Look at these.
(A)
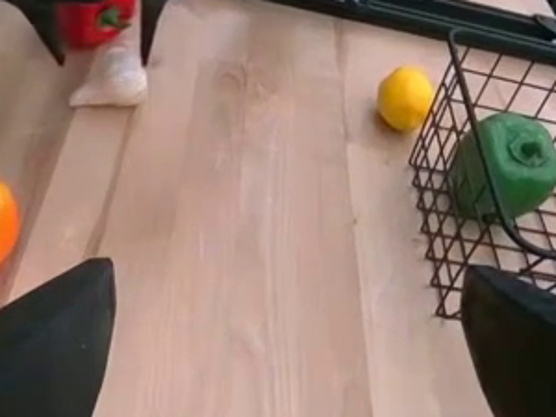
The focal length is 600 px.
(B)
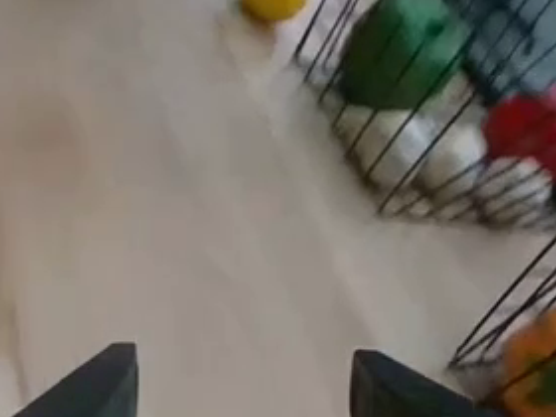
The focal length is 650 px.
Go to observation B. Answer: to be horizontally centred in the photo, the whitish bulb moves left.
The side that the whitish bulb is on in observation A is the left.
